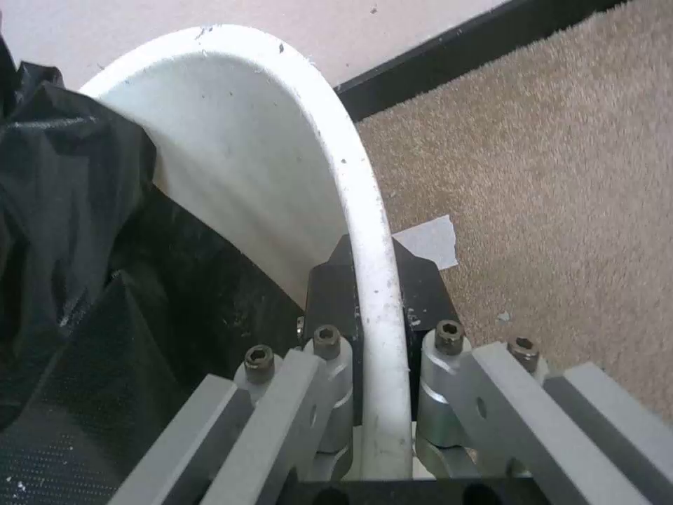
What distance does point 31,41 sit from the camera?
0.378 meters

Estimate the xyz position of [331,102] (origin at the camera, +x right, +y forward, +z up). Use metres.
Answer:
(-0.002, 0.124, 0.041)

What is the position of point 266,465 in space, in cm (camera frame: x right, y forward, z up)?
(-1.2, 5.9, -2.8)

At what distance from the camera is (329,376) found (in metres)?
0.084

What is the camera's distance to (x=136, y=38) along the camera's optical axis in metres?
0.387

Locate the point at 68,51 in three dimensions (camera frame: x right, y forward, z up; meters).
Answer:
(-0.315, 0.391, 0.176)

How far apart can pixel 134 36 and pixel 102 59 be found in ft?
0.166

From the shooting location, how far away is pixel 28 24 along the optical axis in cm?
36.8

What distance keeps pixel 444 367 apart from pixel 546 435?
2.7 centimetres

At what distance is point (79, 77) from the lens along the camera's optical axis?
1.352 ft

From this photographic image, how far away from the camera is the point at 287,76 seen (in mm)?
132

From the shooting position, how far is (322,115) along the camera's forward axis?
0.123 meters

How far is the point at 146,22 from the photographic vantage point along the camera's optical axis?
0.379 m

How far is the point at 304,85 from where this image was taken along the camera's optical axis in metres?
0.129
